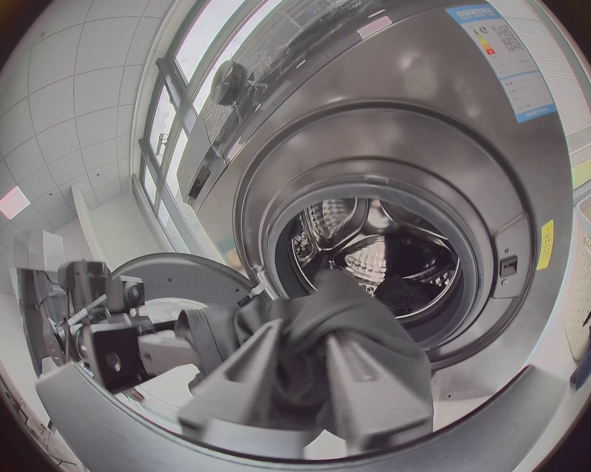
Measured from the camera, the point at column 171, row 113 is 1288 mm away.
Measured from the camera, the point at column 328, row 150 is 155 mm away.
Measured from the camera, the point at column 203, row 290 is 279 mm away.
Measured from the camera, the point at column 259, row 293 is 332 mm away.
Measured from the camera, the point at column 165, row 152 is 1732 mm away.
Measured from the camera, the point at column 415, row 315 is 256 mm away.
